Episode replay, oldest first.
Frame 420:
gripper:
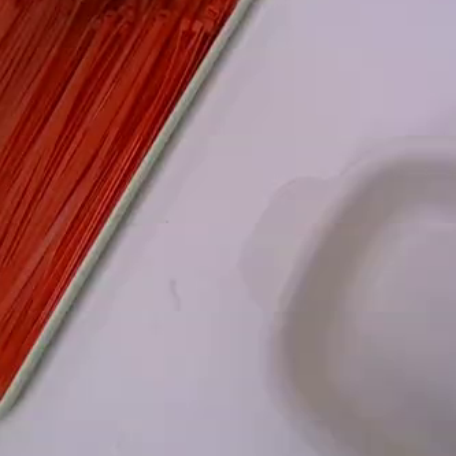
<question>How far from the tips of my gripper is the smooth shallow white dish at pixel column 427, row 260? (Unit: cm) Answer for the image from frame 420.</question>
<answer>18.8</answer>
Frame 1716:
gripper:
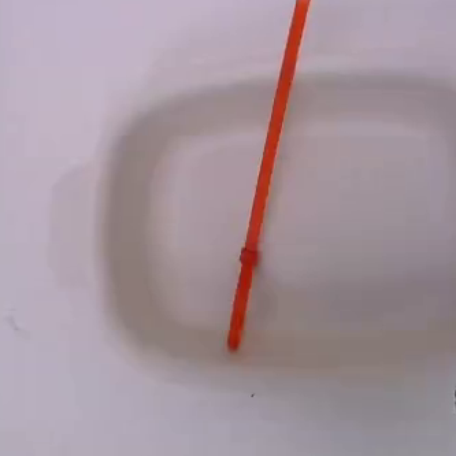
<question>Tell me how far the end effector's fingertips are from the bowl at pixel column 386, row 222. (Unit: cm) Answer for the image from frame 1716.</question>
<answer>19.0</answer>
